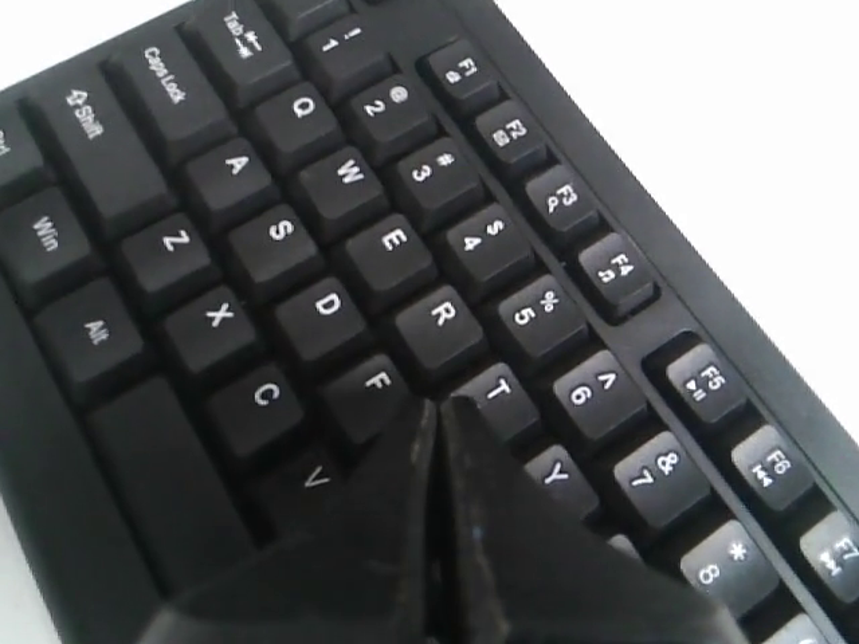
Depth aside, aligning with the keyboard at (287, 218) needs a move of 3.0 centimetres to the left and 4.1 centimetres up.
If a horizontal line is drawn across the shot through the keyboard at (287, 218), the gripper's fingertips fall below it.
